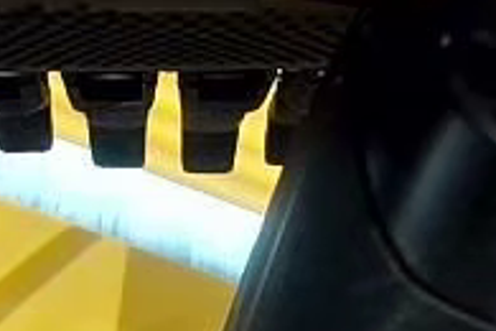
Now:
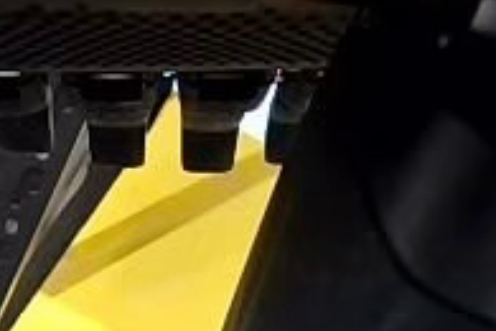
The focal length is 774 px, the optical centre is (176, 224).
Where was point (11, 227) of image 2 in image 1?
out of view
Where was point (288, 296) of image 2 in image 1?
on the gripper
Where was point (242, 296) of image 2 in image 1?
on the gripper
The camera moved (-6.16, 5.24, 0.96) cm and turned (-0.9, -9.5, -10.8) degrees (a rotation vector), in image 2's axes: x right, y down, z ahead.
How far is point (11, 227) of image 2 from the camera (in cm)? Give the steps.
Same point in image 1: out of view, so can't triangulate
Estimated depth ≈ 43.4 cm
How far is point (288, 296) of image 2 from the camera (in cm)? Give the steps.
Same point in image 1: it moves with the camera, so can't triangulate
Estimated depth ≈ 6.2 cm
